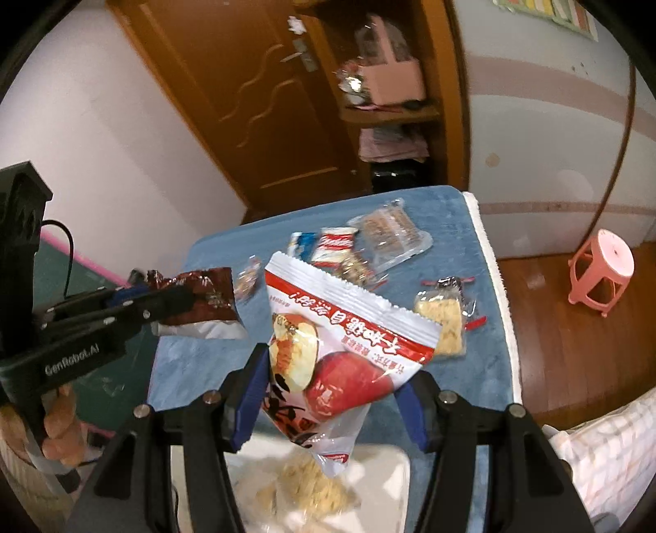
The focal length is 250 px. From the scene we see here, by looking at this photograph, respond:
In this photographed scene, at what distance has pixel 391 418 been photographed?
277 mm

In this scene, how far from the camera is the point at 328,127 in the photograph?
1185 millimetres

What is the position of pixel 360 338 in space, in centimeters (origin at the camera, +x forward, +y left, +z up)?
(9.7, -1.3, -2.2)

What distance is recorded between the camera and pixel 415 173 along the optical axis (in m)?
0.928

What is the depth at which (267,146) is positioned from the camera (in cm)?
130.8

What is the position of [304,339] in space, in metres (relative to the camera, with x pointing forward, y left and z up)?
(0.105, 0.010, -0.025)

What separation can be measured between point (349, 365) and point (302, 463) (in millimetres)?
253

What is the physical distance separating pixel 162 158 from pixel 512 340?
1.518 m

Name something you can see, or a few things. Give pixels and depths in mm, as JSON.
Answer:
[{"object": "red-and-white apple chip bag", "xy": [349, 320], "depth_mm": 102}, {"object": "brown packet", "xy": [211, 293], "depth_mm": 157}, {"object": "white container", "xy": [394, 472], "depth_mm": 229}]

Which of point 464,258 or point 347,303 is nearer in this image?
point 347,303

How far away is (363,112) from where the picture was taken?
2.196 ft

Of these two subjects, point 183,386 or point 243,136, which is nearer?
point 183,386

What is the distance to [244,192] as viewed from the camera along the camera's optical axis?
1.629m

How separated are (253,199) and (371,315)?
1.781m

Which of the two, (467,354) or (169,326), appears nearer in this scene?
(169,326)

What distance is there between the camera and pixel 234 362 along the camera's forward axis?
1.298ft

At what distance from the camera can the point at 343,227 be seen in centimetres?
45.2

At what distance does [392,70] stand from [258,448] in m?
0.950
